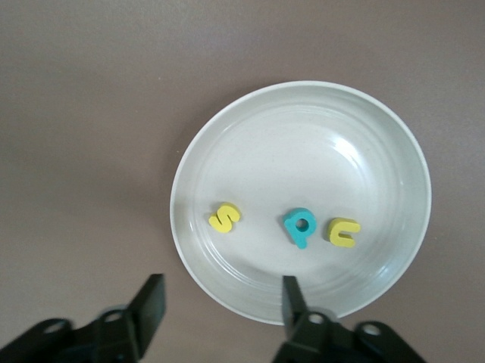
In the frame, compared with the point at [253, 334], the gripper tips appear higher.
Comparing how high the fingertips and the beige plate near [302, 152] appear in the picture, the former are lower.
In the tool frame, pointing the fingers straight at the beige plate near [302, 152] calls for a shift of 5.7 centimetres to the right and 7.5 centimetres up.
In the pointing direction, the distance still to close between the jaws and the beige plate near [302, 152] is 7.5 centimetres.
